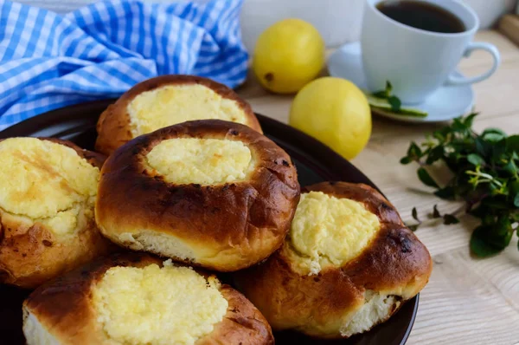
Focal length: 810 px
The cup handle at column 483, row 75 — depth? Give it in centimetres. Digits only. 66.1
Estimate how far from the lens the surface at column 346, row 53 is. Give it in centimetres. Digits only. 72.5
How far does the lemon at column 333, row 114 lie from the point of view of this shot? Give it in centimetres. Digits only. 57.5
